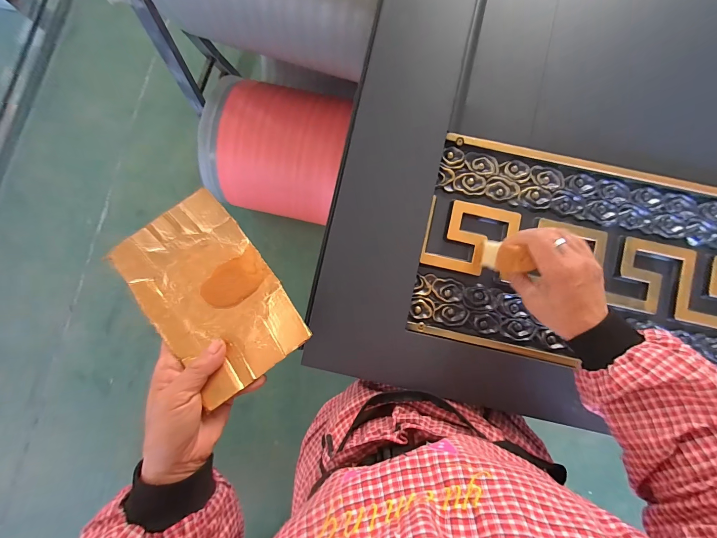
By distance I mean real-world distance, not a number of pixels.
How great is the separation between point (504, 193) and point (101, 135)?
160.1 cm

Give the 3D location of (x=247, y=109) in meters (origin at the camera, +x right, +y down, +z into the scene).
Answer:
(-0.333, -0.478, 0.917)

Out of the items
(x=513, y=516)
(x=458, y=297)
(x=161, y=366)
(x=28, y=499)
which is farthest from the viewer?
(x=28, y=499)

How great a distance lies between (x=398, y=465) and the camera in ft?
0.775

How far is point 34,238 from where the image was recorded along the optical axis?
4.049 ft

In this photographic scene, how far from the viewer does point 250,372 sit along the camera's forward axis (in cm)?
26.9

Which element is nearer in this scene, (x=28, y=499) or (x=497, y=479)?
(x=497, y=479)

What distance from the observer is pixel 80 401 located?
48.77 inches

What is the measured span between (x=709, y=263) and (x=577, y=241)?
0.236 m

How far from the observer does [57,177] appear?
124.9cm

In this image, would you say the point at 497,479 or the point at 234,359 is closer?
the point at 497,479

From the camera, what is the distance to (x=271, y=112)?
921 mm

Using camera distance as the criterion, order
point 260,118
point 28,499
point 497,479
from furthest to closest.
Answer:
point 28,499, point 260,118, point 497,479

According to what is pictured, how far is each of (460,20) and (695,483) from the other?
0.549 metres

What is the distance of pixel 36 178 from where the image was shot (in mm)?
1221

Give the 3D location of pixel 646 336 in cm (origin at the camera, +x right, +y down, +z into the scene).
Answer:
(26.2, 6.2, 27.8)

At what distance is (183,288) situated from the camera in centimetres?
27.9

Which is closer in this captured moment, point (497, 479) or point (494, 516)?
point (494, 516)

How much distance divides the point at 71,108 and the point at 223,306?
5.091ft

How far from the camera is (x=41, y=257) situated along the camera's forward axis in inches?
49.63

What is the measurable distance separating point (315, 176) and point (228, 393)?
80.1cm

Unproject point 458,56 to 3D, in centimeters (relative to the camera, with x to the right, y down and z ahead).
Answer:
(13.5, -28.5, 41.2)

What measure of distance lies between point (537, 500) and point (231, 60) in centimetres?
160.8
